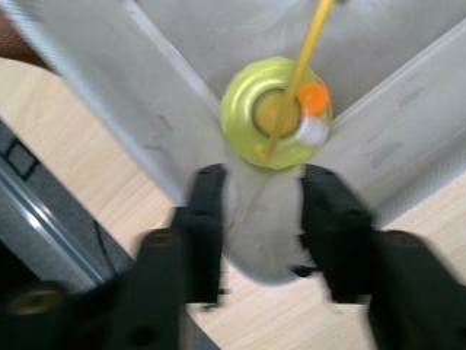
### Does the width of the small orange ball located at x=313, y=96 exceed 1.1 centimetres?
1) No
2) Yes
2

